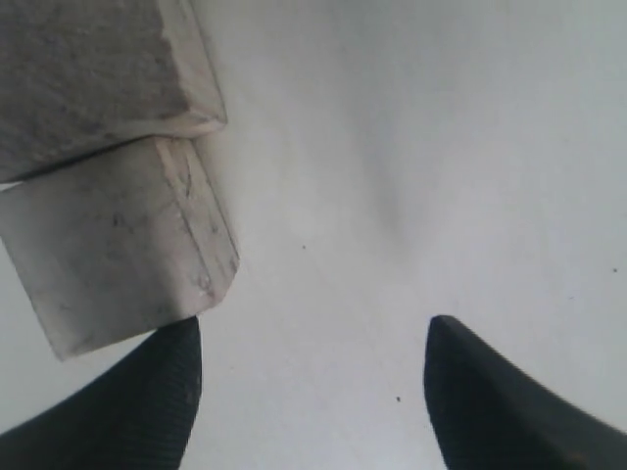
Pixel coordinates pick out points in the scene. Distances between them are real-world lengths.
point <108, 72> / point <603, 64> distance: 13.0 centimetres.
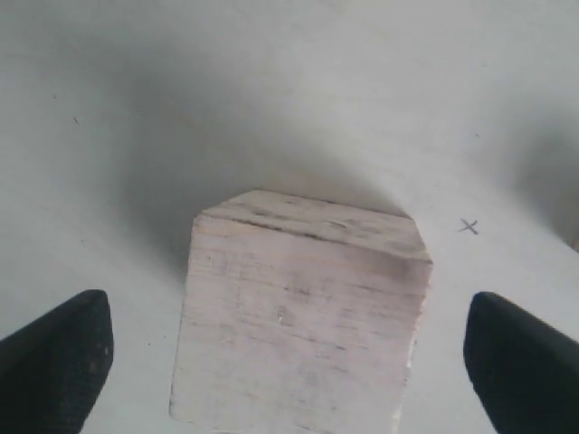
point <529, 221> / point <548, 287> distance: 3.2 centimetres.
